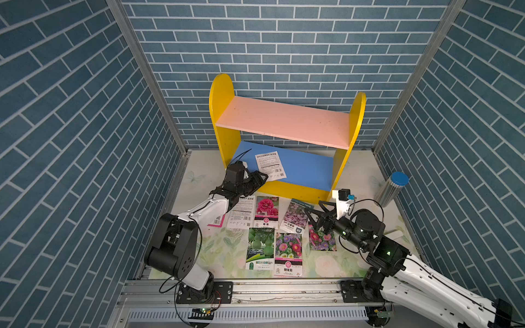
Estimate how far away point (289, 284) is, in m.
0.78
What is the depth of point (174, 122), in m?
1.10
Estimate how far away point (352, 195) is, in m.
0.60
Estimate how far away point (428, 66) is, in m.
0.86
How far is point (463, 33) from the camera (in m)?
0.70
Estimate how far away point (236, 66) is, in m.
0.89
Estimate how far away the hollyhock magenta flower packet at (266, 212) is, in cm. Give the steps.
Real size ≈ 12.1 cm
Edge pixels: (254, 212), (279, 212)
Size in pixels = 279 - 254 = 25 px
Focal length ≈ 200 px
Depth = focal length × real size / size in pixels = 200 × 12.1 / 25 = 96.8 cm
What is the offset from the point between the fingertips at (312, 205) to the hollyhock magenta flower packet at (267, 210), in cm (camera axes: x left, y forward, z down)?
16.7, 27.3, 7.3
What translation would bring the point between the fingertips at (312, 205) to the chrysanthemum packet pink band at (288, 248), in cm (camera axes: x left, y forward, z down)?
7.1, 15.2, 21.2
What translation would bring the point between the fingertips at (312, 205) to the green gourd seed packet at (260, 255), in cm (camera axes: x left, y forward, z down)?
19.0, 13.1, 23.0
